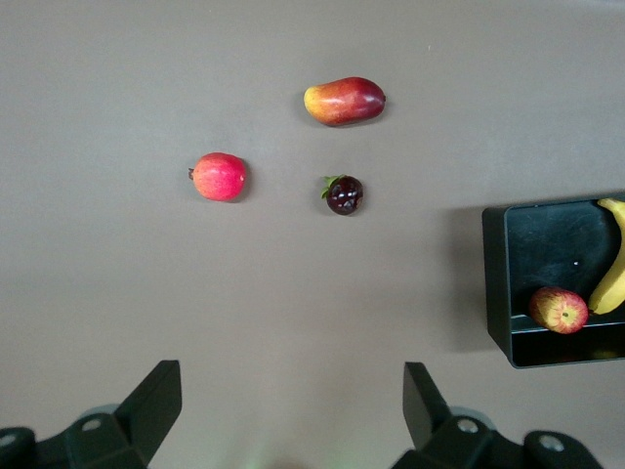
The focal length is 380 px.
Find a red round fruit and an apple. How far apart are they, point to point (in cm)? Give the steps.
Red round fruit: pixel (221, 176), depth ≈ 56.6 cm
Apple: pixel (559, 311), depth ≈ 57.5 cm
Difference in the image plane ≈ 55.3 cm
Depth difference = 57.5 - 56.6 = 0.9 cm
Straight-line distance = sqrt(difference in the image plane^2 + depth difference^2) = sqrt(55.3^2 + 0.9^2) = 55.3 cm
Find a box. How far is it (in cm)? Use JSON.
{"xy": [503, 284], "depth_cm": 55.3}
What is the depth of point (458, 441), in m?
0.10
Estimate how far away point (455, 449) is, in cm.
9.4
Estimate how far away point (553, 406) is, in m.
0.67
